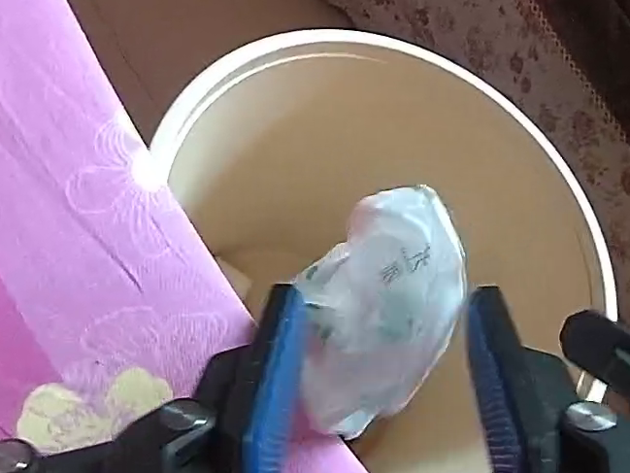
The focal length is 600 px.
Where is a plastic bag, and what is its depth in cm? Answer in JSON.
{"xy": [388, 292], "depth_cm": 11.3}
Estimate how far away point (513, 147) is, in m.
0.38
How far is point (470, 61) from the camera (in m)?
0.70
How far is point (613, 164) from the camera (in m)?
0.58
